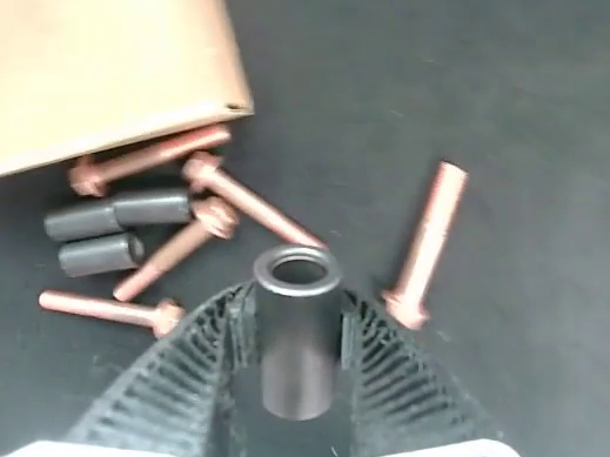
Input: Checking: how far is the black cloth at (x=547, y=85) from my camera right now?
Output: Around 0.222 m.
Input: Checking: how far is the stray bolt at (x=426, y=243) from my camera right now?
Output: Around 0.240 m.
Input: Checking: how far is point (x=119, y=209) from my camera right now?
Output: Around 0.246 m.
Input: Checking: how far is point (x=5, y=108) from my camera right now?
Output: Around 0.257 m.
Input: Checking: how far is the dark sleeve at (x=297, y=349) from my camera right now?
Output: Around 0.123 m.
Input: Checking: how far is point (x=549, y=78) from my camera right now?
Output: Around 0.222 m.
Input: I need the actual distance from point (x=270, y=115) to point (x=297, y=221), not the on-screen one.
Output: Around 0.051 m.
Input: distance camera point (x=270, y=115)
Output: Around 0.242 m.
